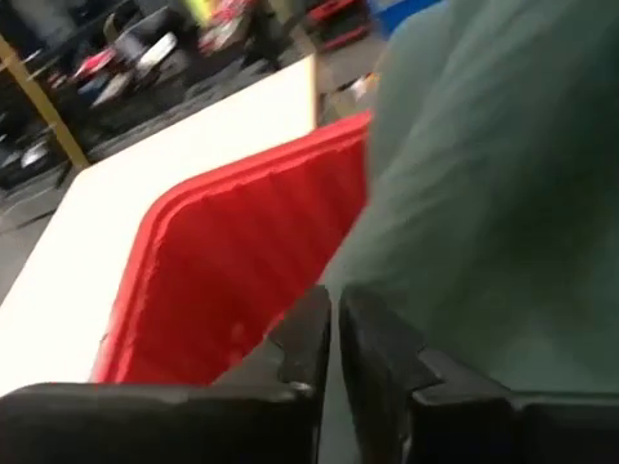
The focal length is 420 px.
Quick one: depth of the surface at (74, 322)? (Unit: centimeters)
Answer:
67.9 cm.
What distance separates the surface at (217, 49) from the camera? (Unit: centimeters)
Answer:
185.8 cm.
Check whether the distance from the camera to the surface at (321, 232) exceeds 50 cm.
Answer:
No.
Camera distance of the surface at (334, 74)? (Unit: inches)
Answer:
111.5 in.
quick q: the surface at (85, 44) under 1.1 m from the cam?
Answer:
No.
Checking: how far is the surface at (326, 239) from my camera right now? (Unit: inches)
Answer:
15.3 in.
